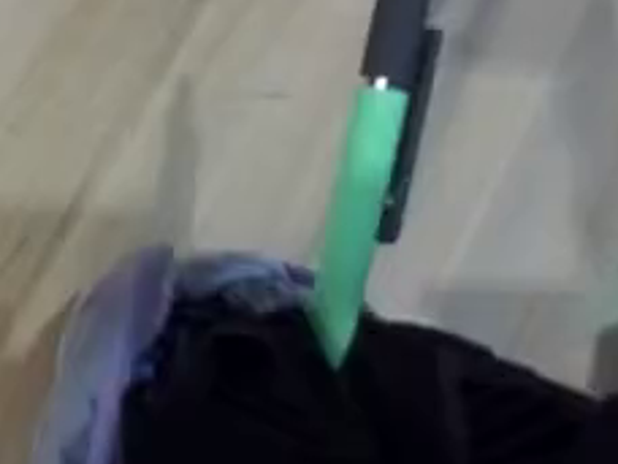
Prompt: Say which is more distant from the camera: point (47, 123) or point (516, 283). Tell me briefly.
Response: Depth comparison of point (47, 123) and point (516, 283): the farther is point (516, 283).

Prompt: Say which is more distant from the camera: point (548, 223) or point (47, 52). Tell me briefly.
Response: Depth comparison of point (548, 223) and point (47, 52): the farther is point (548, 223).

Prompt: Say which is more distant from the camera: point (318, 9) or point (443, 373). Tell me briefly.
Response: Depth comparison of point (318, 9) and point (443, 373): the farther is point (318, 9).

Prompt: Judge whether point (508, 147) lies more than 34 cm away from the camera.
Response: Yes.

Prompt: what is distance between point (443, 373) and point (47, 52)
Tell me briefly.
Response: The estimated distance from point (47, 52) to point (443, 373) is 25.0 cm.

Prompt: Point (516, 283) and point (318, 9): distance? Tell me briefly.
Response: From point (516, 283) to point (318, 9) it is 14.1 cm.

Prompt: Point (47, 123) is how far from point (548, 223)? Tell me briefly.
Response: The straight-line distance between point (548, 223) and point (47, 123) is 21.7 cm.

